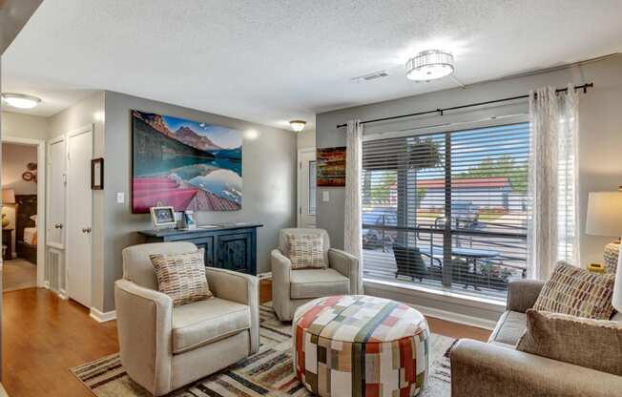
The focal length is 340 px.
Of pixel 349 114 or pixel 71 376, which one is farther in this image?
pixel 349 114

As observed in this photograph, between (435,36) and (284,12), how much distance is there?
3.50 feet

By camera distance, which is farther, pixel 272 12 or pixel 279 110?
pixel 279 110

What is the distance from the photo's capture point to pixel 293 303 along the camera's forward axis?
10.7 ft

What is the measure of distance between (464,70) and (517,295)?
1.91 meters

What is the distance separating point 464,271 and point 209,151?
132 inches

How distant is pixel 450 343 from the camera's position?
2.91m

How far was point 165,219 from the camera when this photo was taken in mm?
3795

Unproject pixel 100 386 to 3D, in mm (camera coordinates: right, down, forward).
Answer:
(-1376, 1232, 2230)

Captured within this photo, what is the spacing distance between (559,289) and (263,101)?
3.27 meters

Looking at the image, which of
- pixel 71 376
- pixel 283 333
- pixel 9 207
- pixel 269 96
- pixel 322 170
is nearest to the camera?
pixel 71 376

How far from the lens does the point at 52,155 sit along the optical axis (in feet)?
14.9

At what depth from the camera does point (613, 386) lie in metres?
1.05

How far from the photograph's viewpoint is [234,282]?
8.55 ft

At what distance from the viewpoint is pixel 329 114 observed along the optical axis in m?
4.45

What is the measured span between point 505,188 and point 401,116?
1.31 meters

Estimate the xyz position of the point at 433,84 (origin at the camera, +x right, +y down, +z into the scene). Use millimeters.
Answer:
(1226, -1140, 3410)

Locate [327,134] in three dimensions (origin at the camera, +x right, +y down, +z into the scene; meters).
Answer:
(0.22, -0.85, 4.49)

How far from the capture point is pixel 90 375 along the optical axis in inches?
94.0

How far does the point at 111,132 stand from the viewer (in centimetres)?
354

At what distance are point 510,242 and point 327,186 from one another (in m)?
2.17

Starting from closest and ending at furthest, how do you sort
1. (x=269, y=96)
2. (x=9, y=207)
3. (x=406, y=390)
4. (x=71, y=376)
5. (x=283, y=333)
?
(x=406, y=390)
(x=71, y=376)
(x=283, y=333)
(x=269, y=96)
(x=9, y=207)

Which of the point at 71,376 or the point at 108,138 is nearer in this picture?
the point at 71,376
